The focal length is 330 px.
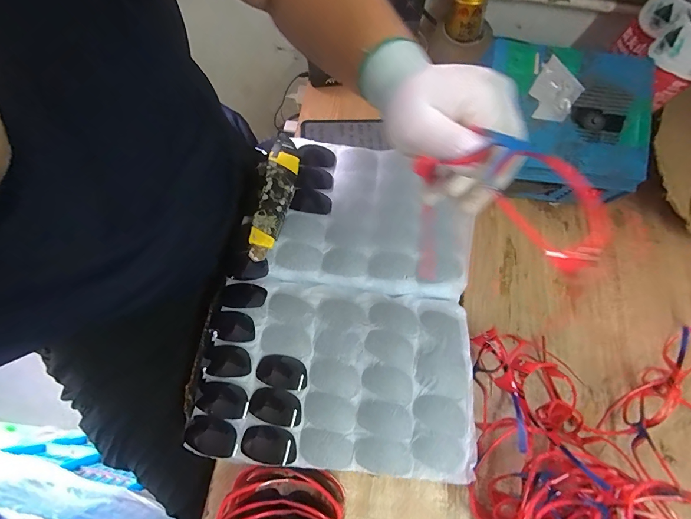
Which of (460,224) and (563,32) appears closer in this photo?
(460,224)

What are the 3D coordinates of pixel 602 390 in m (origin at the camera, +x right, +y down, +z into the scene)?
(0.352, 0.180, 0.453)

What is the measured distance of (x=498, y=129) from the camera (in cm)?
19.1

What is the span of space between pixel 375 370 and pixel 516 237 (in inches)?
12.95

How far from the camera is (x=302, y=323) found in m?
0.374

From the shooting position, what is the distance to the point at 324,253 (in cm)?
40.6

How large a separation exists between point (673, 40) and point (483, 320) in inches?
19.11

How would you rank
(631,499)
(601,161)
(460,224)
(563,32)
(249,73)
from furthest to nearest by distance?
(249,73) > (563,32) > (601,161) > (460,224) > (631,499)

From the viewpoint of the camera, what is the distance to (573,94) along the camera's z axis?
456 millimetres

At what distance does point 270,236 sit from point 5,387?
1394mm

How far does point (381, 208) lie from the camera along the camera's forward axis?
0.422 metres

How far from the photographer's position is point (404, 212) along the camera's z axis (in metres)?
0.422

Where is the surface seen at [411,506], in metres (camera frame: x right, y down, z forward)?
(0.080, 0.300, 0.401)

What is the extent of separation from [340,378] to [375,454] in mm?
79

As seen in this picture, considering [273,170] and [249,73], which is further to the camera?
[249,73]

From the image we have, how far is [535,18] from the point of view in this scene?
617 millimetres

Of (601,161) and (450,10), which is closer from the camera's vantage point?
(601,161)

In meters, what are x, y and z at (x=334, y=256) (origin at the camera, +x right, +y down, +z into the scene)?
(-0.014, -0.004, 0.405)

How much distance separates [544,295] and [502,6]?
20.60 inches

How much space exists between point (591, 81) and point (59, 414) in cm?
173.8

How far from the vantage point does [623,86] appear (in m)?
0.466

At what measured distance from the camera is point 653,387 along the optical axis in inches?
16.56

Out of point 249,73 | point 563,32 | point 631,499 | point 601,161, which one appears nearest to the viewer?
point 631,499
